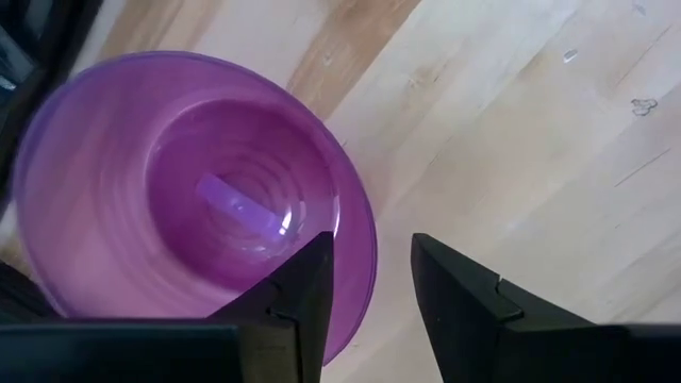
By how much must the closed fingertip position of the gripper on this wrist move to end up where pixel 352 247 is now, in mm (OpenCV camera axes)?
(-6, 5, 51)

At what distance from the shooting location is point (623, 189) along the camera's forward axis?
0.451 feet

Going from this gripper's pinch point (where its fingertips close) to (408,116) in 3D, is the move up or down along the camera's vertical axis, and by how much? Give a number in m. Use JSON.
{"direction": "up", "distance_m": 0.051}

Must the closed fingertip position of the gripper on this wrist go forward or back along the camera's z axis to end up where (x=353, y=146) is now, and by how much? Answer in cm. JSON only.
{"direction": "forward", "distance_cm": 3.7}

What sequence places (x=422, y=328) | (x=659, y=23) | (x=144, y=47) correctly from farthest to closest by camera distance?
1. (x=422, y=328)
2. (x=144, y=47)
3. (x=659, y=23)

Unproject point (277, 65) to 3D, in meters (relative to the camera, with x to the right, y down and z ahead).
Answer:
(-0.027, -0.054, 0.142)

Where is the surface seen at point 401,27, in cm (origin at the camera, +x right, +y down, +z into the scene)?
(2.2, -6.5, 13.2)

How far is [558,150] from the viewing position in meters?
0.137

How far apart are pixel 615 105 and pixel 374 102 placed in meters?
0.092

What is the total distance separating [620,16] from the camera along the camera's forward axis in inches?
4.80

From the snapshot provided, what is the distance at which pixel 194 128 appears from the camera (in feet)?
0.500

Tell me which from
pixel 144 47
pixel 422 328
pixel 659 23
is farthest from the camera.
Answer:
pixel 422 328

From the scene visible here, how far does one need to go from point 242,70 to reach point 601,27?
0.137 metres

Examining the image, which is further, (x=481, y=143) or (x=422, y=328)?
(x=422, y=328)

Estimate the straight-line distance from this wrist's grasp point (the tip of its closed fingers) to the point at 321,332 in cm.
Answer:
3.5

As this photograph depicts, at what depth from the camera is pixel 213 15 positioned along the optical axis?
0.459ft

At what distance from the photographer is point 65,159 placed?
14.3cm

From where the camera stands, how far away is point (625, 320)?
15.2 centimetres

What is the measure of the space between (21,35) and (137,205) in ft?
0.251

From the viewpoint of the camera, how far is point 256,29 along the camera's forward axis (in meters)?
0.139

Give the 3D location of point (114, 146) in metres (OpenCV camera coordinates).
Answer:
(-0.100, -0.022, 0.149)

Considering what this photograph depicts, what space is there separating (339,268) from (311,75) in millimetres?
88

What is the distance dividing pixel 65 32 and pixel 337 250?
0.142m

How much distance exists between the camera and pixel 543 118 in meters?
0.134

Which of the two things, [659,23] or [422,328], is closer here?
[659,23]

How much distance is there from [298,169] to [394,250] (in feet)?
0.186
